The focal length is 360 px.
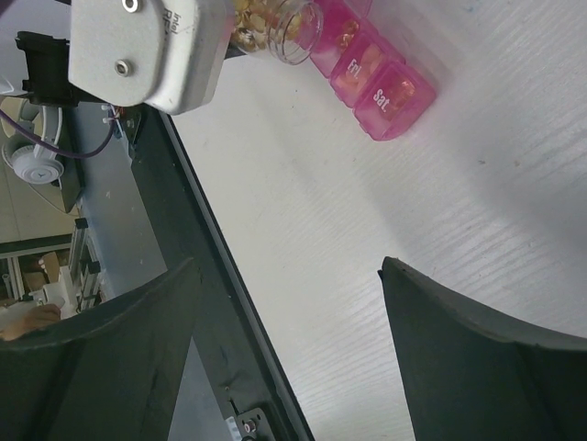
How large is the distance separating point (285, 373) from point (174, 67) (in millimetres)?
301

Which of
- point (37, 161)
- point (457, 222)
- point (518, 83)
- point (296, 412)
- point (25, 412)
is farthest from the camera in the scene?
point (37, 161)

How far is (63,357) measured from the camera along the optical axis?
6.2cm

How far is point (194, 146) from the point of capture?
41.4 cm

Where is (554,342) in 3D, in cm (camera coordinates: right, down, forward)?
(4.8, 2.2, 6.5)

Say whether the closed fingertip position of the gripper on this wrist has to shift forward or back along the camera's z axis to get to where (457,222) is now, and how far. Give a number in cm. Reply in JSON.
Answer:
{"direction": "forward", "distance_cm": 5.1}

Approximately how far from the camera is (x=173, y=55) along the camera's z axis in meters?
0.115

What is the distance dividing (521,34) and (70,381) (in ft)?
0.700

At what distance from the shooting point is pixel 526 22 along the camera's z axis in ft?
0.536

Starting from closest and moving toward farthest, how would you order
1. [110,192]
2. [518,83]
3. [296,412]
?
[518,83]
[296,412]
[110,192]

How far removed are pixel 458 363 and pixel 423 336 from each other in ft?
0.072

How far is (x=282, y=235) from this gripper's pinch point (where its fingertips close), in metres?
0.168

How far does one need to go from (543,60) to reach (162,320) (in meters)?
0.192

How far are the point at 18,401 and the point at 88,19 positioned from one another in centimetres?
11.2

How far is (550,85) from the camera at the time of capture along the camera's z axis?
6.31 inches

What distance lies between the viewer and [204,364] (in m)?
0.468

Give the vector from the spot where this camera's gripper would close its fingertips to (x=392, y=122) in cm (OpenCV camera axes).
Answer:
(5.5, -7.4, 4.8)

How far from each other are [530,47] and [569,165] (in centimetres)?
5.7

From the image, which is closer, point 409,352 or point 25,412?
point 25,412

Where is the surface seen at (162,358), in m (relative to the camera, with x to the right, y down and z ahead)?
(-0.040, 0.040, 0.107)

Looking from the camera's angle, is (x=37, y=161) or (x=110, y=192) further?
(x=37, y=161)

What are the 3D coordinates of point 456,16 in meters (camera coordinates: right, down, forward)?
(0.085, -0.109, 0.185)

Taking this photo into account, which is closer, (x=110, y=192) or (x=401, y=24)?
(x=401, y=24)

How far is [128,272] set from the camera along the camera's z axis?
2.196 ft

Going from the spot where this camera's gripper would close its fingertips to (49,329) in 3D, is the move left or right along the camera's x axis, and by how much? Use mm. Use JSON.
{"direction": "left", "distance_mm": 52}

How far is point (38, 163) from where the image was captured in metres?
0.833

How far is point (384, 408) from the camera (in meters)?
0.258
